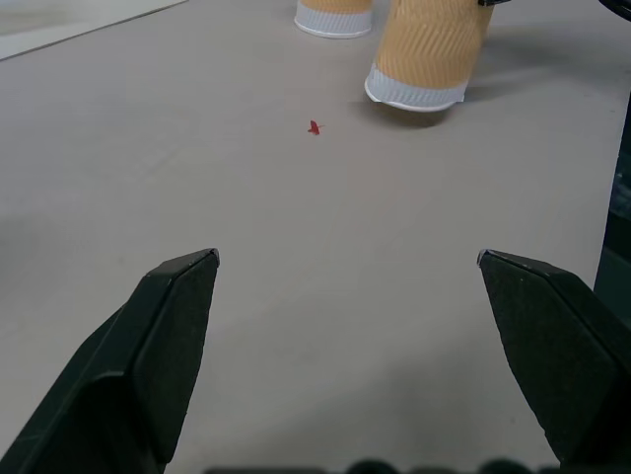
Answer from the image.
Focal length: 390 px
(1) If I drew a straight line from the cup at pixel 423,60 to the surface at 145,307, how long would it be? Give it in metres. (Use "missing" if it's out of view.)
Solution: 0.228 meters
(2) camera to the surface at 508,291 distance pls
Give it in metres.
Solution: Somewhere near 0.088 meters.
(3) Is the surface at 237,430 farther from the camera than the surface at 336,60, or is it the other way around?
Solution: The surface at 336,60, by depth.
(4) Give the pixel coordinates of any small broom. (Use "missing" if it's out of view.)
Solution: missing
